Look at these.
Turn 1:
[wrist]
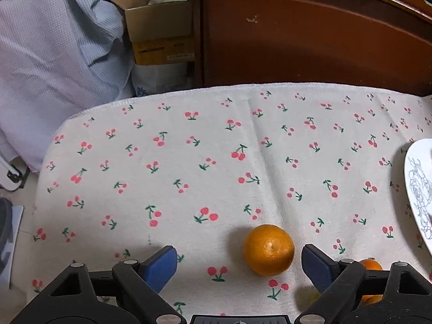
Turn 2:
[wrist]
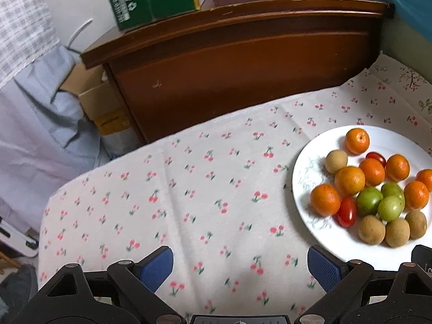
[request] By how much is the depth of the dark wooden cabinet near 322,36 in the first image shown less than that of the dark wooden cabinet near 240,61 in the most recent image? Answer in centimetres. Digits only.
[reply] 7.1
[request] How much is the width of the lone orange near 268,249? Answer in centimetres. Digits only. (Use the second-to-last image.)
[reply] 3.4
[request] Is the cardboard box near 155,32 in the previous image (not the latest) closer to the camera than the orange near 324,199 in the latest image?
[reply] Nope
